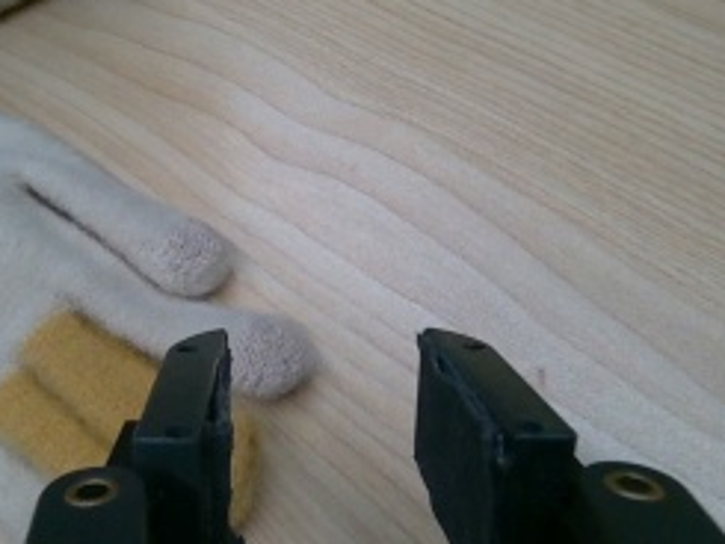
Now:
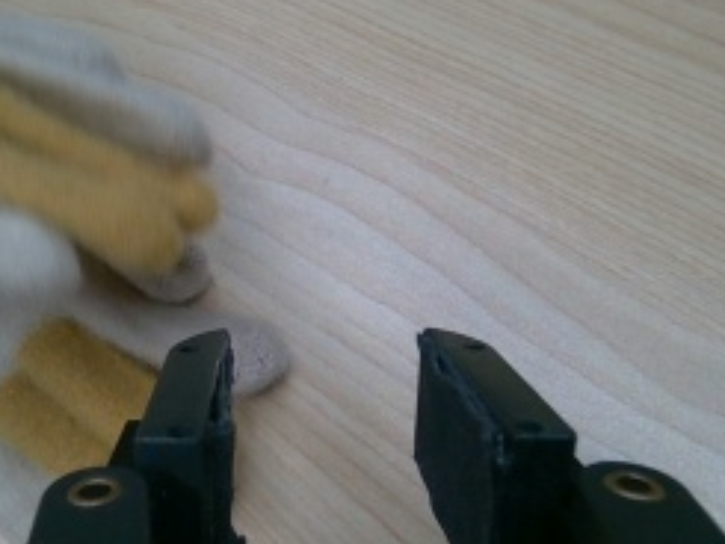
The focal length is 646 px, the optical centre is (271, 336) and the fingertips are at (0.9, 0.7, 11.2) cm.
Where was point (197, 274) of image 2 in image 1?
[215, 266]
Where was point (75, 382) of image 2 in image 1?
[85, 381]
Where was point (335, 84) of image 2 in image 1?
[366, 64]
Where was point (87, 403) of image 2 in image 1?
[98, 403]
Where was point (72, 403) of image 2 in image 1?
[82, 403]
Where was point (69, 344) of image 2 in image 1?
[79, 340]
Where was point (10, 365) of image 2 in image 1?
[15, 361]
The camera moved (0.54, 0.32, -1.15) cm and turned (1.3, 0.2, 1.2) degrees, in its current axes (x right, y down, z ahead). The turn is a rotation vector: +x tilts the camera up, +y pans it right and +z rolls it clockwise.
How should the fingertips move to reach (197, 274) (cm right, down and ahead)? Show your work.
Same point in image 1: (215, 266)
Lens distortion: small
Without the rotation = (215, 266) rotated by (-1.3, -0.2, -1.2) degrees = (212, 282)
Shift in x = 212 - 197 = 15 px
Pixels from centre = 212 - 271 = -59 px
Depth = (focal length * move right - pixels from centre * move ahead) / shift = (646 * 0.54 - (-59) * (-1.15)) / 15 = (348.84 - 67.85) / 15 = 280.99 / 15 = 18.7 cm
Right of the camera = (x - centre x) * depth / focal length = (197 - 271) * 18.7 / 646 = -2.1 cm
Down from the camera = (y - centre y) * depth / focal length = (274 - 336) * 18.7 / 646 = -1.8 cm
From the fingertips = (right, down, depth) - fingertips = (-2.1, -1.8, 18.7) - (0.9, 0.7, 11.2) = (-3.0, -2.5, 7.5) cm
If I closed now, would that point be between the fingertips? no
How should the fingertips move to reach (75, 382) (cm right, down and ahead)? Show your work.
Same point in image 1: (85, 381)
Lens distortion: small
Without the rotation = (85, 381) rotated by (-1.3, -0.2, -1.2) degrees = (83, 400)
Shift in y = 400 - 382 = 18 px
Pixels from centre = 400 - 336 = 64 px
Depth = (focal length * move down - pixels from centre * move ahead) / shift = (646 * 0.32 - 64 * (-1.15)) / 18 = (206.72 - (-73.6)) / 18 = 280.32 / 18 = 15.6 cm
Right of the camera = (x - centre x) * depth / focal length = (75 - 271) * 15.6 / 646 = -4.7 cm
Down from the camera = (y - centre y) * depth / focal length = (382 - 336) * 15.6 / 646 = 1.1 cm
From the fingertips = (right, down, depth) - fingertips = (-4.7, 1.1, 15.6) - (0.9, 0.7, 11.2) = (-5.6, 0.4, 4.4) cm
If I closed now, would that point be between the fingertips? no
